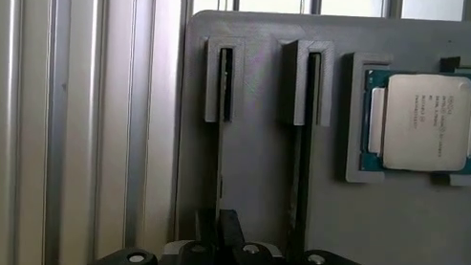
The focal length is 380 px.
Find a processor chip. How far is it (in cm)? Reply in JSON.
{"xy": [422, 116], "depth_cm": 16.3}
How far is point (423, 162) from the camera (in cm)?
16.4
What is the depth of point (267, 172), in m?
0.178
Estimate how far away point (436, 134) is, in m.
0.164
